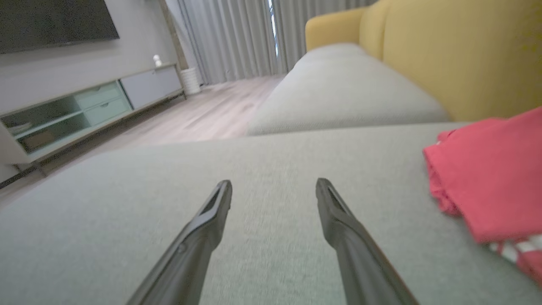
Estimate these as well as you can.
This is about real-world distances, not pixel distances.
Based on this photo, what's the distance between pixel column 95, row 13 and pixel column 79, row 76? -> Approximately 0.67 m.
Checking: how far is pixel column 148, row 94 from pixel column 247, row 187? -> Estimated: 2.61 m.
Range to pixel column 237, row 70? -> It's roughly 3.62 m from the lens.
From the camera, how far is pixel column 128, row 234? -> About 0.24 m.
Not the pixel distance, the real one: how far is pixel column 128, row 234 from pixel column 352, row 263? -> Estimated: 0.27 m.
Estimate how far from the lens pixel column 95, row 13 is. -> Estimated at 1.97 m.
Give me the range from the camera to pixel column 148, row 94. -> Looks like 2.32 m.
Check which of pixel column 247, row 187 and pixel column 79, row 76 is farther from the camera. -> Pixel column 79, row 76 is more distant.
